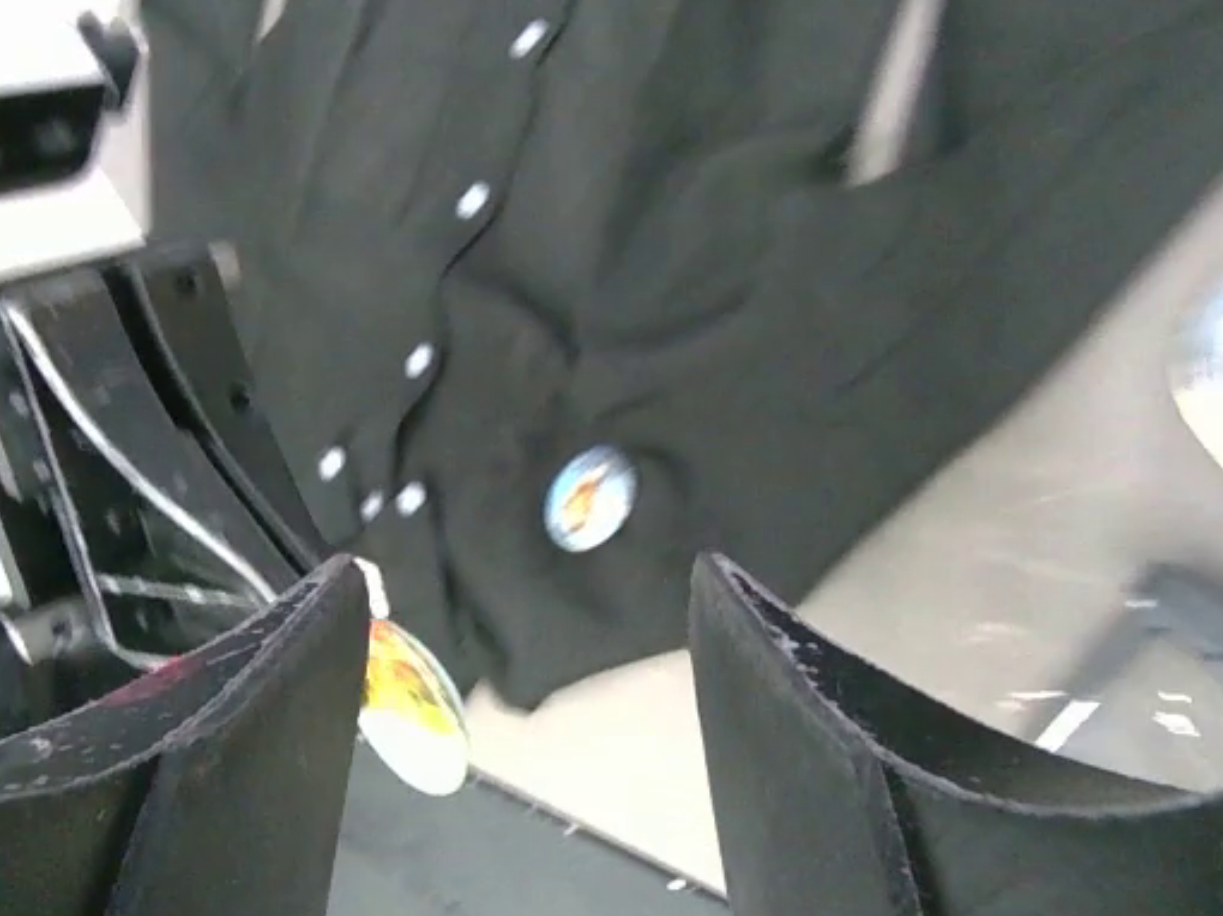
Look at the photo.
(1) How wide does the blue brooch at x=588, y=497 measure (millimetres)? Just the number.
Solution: 49
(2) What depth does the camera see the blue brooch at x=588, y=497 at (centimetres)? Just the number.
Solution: 39.9
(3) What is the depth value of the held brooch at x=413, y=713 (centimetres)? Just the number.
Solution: 20.6
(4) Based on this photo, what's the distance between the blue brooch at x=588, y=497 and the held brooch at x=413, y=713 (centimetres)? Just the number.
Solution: 20.2
